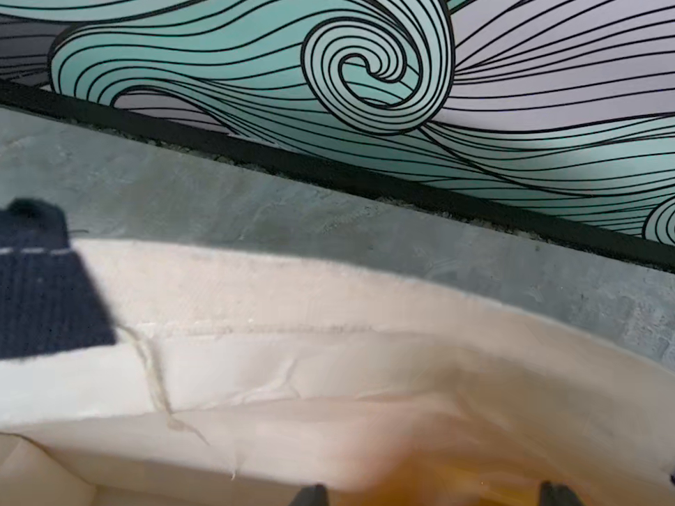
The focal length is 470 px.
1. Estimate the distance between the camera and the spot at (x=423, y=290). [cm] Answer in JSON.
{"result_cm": 9.7}
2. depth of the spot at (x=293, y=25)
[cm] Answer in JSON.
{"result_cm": 35.7}
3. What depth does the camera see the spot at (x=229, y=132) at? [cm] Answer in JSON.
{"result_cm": 46.4}
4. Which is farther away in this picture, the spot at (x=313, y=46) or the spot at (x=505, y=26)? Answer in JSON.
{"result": "spot at (x=313, y=46)"}
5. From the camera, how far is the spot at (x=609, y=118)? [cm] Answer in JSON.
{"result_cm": 33.0}
